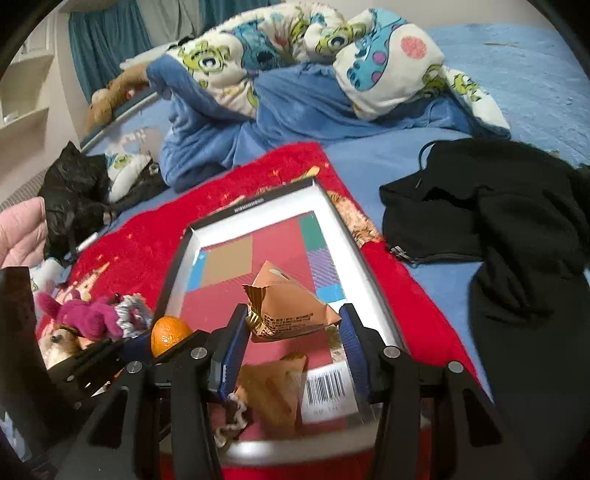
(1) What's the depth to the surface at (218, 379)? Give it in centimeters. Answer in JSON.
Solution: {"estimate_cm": 7}
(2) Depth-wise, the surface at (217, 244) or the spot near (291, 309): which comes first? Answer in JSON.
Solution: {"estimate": "spot near (291, 309)"}
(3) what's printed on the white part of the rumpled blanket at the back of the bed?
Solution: colorful cartoon monsters
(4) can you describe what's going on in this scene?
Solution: a black gripper is reaching over a messy bed with blue bedding and a red blanket, with a shiny copper-brown wrapper right by its fingertips. below that is a framed panel with colored blocks and a barcode label. black clothing lies on the right, and there are stuffed toys and more clothes on the left.
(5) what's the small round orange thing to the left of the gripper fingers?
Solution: it looks like an orange or a similar citrus fruit.
